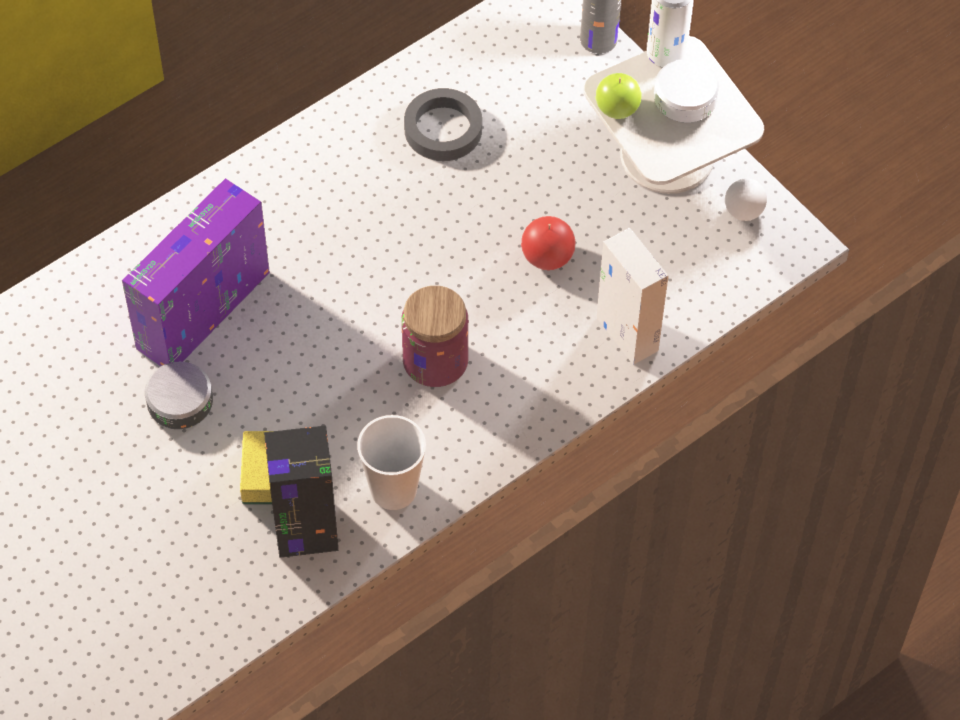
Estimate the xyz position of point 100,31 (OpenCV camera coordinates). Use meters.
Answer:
(-0.658, -0.570, 4.296)

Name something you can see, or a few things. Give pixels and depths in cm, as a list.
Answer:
- box (301, 491): 293.2 cm
- ball (745, 199): 329.6 cm

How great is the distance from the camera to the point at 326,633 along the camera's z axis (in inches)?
155.42

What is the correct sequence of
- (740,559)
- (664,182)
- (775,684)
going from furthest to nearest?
(775,684)
(664,182)
(740,559)

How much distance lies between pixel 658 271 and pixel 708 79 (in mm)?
340

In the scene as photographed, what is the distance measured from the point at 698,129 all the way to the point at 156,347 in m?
0.77

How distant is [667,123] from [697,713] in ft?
2.65

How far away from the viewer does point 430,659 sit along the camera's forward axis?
257.1 centimetres

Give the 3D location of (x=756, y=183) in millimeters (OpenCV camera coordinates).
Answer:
(370, -236, 3309)

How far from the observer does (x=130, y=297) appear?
310.7 cm

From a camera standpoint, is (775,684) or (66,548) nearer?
(66,548)

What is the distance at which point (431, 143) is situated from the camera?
3374 millimetres

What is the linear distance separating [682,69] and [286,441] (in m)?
0.78

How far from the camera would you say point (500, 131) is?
3415mm

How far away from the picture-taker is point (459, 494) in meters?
3.12

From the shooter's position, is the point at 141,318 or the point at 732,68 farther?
the point at 732,68

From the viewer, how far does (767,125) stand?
4481 millimetres

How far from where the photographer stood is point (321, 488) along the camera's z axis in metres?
2.93
